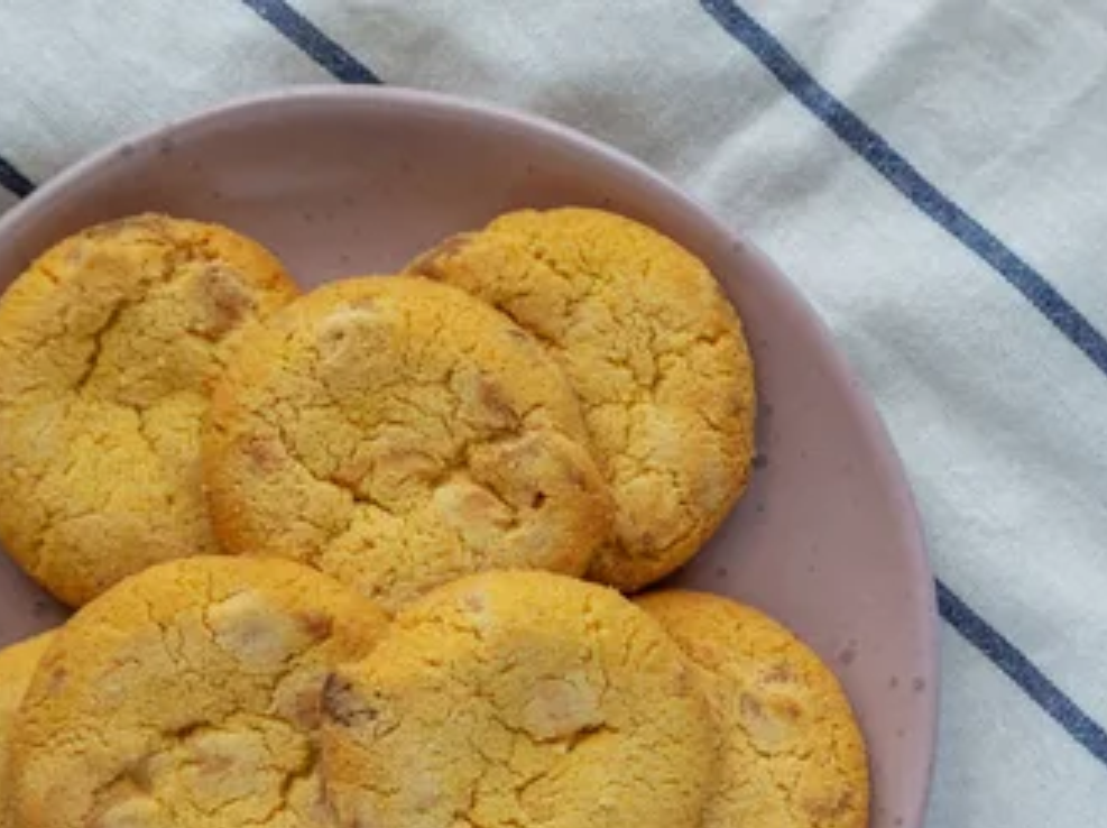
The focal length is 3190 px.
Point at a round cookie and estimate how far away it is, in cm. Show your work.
Position in the image: (402, 442)
Opposite edges: (213, 405), (603, 483)
Size in pixels = √((603 − 213)² + (483 − 405)²) = 398 px
Physical size ≈ 6.9 cm
Depth = focal length × physical size / size in pixels = 3190 × 6.9 / 398 = 55.3 cm
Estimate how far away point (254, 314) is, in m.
0.565
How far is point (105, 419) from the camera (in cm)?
56.7
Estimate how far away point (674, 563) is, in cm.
57.9
